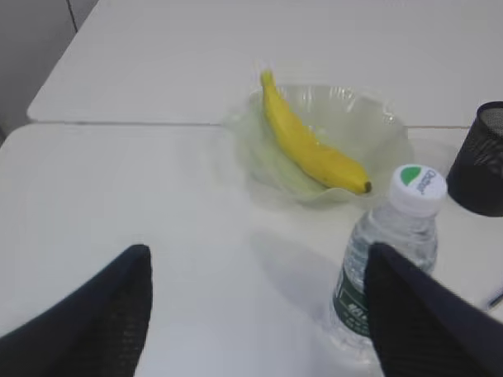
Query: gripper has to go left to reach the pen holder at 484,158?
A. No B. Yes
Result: A
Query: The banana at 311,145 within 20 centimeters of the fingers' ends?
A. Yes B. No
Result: B
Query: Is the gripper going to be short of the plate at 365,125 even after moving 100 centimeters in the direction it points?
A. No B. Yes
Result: A
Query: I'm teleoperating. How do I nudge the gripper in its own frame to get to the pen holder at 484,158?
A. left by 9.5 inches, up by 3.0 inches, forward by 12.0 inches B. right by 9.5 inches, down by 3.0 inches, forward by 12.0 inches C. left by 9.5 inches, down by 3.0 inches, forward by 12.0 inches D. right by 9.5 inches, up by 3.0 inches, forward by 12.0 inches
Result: B
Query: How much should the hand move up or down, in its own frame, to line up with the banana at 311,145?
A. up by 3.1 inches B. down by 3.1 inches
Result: B
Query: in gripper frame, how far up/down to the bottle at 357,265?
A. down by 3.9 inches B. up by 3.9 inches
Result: A
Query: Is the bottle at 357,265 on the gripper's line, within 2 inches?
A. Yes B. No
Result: B
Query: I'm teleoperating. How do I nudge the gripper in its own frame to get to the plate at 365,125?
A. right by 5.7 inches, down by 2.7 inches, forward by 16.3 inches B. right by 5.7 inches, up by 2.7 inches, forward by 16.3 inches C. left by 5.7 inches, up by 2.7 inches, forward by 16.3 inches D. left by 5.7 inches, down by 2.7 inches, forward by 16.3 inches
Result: A
